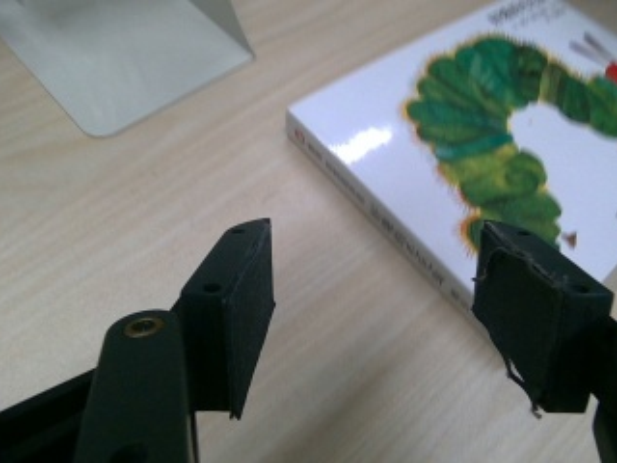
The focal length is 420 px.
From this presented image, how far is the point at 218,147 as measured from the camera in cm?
18.3

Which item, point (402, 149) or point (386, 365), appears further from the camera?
point (402, 149)

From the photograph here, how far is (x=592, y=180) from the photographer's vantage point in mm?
161

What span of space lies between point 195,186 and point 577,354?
0.14m

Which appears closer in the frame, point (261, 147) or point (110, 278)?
point (110, 278)

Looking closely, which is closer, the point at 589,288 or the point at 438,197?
the point at 589,288

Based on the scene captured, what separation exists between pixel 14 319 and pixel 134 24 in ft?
0.50

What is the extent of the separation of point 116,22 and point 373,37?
0.13 m

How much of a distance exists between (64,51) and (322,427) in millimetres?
204

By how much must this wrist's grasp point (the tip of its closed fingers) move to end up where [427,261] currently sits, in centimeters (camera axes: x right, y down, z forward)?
(2.5, 0.3, 3.7)

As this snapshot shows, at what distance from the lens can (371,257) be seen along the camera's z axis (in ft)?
0.53

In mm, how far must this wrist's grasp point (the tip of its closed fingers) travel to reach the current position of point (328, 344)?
46

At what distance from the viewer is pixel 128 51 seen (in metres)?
0.21

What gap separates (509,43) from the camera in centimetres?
20.1

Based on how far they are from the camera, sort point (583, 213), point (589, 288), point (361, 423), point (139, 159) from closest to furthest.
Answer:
point (589, 288) → point (361, 423) → point (583, 213) → point (139, 159)

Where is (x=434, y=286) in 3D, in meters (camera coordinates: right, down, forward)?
(0.048, 0.021, 0.155)

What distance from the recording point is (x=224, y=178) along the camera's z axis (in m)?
0.17

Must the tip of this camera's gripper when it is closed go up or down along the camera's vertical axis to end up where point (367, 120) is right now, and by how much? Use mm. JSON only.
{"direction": "up", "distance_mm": 53}

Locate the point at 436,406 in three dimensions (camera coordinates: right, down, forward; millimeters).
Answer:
(43, 58, 135)

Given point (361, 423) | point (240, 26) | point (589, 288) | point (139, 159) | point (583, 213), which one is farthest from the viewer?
point (240, 26)

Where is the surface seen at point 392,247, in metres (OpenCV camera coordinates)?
(0.033, 0.006, 0.163)

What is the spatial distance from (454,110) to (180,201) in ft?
0.39

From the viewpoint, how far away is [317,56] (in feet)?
0.69

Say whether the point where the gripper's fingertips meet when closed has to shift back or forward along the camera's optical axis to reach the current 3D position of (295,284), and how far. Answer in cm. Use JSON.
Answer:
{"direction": "forward", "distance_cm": 4.2}

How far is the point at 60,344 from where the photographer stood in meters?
0.14

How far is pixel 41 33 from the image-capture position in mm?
212

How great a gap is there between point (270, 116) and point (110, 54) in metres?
0.09
